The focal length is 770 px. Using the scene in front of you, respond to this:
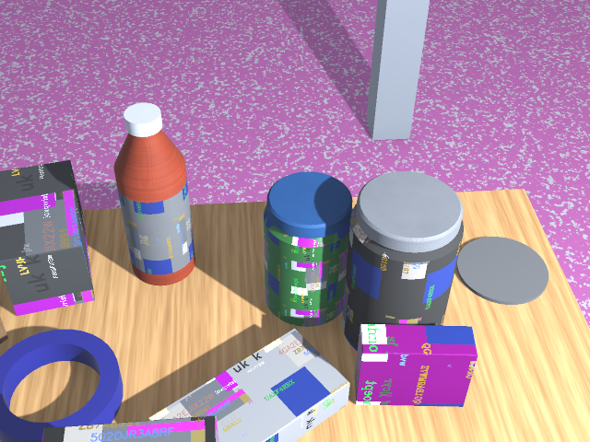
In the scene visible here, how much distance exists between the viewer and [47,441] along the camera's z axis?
0.417 m

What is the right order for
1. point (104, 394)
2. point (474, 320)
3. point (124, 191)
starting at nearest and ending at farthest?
point (104, 394) → point (124, 191) → point (474, 320)

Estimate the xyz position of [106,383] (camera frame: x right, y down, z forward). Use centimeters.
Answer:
(-15.1, 13.0, 61.7)

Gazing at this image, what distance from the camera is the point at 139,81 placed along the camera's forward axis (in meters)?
2.299

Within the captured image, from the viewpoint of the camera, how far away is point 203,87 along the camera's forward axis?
2.282 meters

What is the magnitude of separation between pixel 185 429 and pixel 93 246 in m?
0.378

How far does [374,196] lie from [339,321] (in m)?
0.153

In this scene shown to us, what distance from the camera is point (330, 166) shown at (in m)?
2.019

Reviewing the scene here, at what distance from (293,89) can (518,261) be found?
160.2 cm

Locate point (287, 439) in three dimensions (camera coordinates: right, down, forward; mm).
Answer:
(-6, 170, 597)

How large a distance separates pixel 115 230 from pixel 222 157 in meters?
1.272

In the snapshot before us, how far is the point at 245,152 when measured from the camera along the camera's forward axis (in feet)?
6.747

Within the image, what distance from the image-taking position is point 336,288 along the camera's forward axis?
26.16 inches

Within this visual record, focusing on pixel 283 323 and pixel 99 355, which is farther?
pixel 283 323

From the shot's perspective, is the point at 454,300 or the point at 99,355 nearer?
the point at 99,355

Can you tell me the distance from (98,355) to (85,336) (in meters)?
0.025

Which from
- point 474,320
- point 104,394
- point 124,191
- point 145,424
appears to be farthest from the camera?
point 474,320

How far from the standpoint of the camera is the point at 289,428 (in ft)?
1.934

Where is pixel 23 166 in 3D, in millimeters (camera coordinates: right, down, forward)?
(-704, -142, 2000)

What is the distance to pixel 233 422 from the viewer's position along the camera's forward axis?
23.03 inches

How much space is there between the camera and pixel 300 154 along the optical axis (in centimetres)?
205.4

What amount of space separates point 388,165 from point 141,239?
55.15 inches
